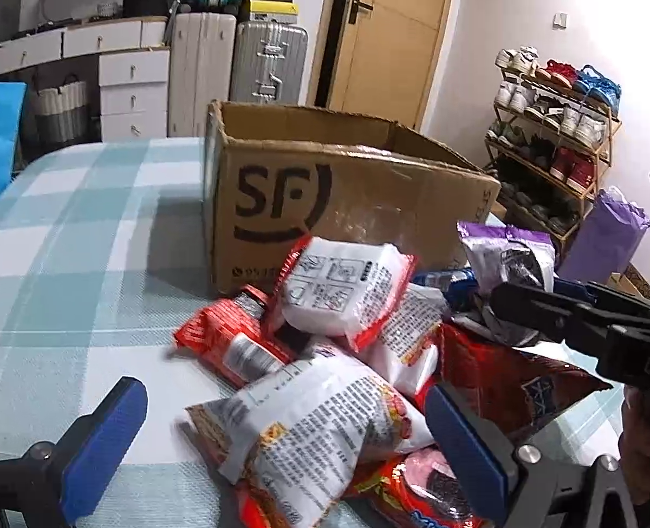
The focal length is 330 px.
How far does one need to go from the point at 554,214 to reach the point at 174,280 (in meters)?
1.913

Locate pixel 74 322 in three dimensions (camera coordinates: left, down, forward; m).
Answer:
(0.159, 0.035, 0.167)

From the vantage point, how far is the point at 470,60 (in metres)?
2.111

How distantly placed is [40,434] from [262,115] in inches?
13.46

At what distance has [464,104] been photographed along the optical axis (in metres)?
2.286

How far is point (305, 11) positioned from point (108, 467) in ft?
8.228

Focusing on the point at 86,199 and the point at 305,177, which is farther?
the point at 86,199

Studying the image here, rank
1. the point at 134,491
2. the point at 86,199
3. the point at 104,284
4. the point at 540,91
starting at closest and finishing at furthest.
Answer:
the point at 134,491 → the point at 104,284 → the point at 86,199 → the point at 540,91

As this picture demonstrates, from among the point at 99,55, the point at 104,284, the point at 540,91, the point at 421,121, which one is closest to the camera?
the point at 104,284

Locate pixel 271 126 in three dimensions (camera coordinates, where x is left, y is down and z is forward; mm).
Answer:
(55, -151, 340)

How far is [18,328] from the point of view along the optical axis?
14.6 centimetres

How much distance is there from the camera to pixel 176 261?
0.787 ft

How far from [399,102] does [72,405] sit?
9.121 ft

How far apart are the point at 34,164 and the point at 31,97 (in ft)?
5.493

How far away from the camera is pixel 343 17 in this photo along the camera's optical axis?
1.782 m

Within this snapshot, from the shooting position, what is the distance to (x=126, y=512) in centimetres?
9.6

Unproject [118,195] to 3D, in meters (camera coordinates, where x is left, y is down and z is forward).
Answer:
(0.220, -0.079, 0.306)

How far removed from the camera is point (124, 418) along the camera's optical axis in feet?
0.246

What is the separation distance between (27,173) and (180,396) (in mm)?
426

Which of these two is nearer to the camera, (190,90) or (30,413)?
(30,413)

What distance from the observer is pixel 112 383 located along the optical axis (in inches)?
5.70

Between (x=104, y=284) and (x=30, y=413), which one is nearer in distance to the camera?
(x=30, y=413)

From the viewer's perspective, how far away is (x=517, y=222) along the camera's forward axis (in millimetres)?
1708
